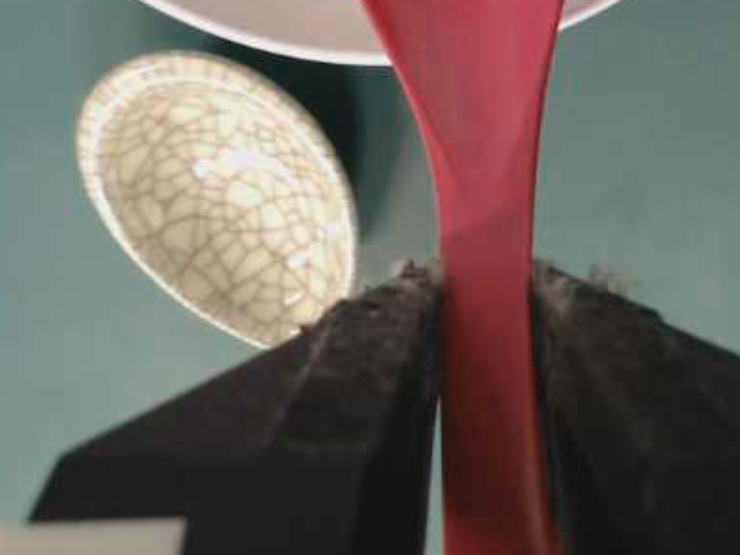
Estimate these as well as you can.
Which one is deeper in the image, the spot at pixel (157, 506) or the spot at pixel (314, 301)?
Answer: spot at pixel (314, 301)
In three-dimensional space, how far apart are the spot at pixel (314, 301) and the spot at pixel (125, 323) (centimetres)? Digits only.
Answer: 7.7
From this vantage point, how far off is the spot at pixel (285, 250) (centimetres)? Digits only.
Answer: 32.4
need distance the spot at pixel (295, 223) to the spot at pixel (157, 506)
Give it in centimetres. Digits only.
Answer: 24.0
